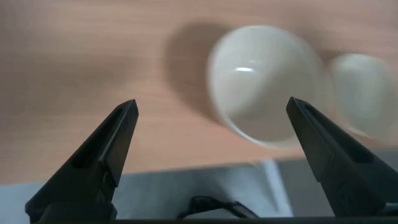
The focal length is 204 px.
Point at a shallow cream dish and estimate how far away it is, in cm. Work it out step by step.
Location: (365, 94)
Edge pixels: (358, 54), (374, 138)
Apparent size = √((374 − 358)² + (138 − 54)²) = 86 px
Actual size ≈ 14.4 cm
Distance from the camera = focal length × actual size ÷ apparent size = 204 × 14.4 ÷ 86 = 34.2 cm
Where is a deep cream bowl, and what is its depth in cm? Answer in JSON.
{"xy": [263, 84], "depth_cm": 30.3}
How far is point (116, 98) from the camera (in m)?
0.266
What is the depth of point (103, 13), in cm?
28.2
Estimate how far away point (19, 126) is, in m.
0.237
